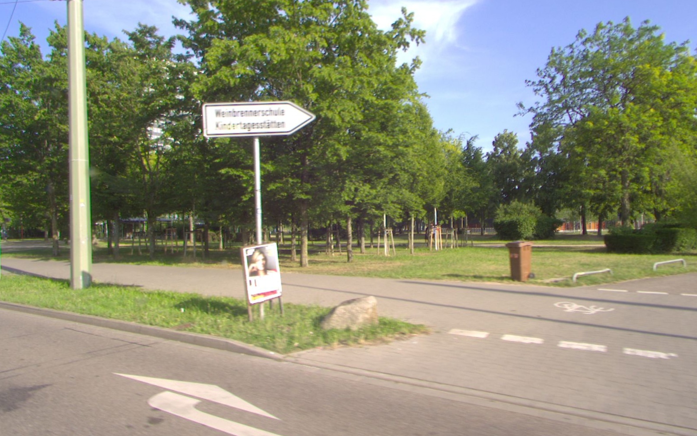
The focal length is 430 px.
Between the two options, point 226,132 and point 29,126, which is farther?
point 29,126

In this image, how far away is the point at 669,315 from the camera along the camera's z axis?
21.3 feet

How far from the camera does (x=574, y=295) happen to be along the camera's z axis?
8282 mm

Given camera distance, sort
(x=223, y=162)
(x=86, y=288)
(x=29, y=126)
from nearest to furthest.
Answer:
1. (x=86, y=288)
2. (x=223, y=162)
3. (x=29, y=126)

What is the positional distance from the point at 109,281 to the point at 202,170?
431cm

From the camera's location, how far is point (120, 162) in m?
21.5

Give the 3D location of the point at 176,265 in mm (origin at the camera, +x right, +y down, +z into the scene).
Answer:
(-6440, 1721, 16369)

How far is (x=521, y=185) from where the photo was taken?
4854cm

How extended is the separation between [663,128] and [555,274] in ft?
50.8

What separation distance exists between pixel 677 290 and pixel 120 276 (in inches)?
574

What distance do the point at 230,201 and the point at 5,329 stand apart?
31.7 ft

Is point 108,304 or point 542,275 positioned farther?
point 542,275

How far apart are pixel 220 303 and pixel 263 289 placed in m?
1.81

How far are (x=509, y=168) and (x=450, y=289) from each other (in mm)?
42477

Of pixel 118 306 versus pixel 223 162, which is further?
pixel 223 162

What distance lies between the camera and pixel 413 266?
14.5 meters

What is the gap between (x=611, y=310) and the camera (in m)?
6.97

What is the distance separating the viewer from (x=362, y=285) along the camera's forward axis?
33.8 ft

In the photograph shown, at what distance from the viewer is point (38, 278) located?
42.5 feet

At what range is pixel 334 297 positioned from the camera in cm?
885

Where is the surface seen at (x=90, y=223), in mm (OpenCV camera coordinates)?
(-6678, 144, 11354)

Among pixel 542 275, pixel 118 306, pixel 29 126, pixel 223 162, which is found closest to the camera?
pixel 118 306

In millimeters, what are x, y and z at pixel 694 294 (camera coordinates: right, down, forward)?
(6694, 1423, 8172)
